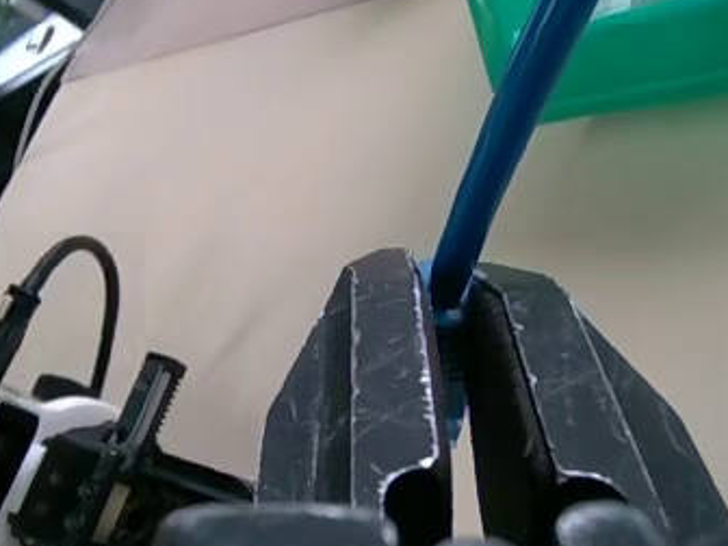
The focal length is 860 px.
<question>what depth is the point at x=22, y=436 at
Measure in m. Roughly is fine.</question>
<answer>0.27 m</answer>
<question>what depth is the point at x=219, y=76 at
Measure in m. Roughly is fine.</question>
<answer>0.51 m</answer>
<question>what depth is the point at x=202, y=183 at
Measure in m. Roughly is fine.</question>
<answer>0.46 m</answer>
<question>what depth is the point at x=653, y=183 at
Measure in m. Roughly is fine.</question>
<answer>0.26 m</answer>
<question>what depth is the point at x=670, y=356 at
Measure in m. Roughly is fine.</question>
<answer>0.23 m</answer>
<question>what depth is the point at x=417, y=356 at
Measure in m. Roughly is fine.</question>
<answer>0.07 m</answer>
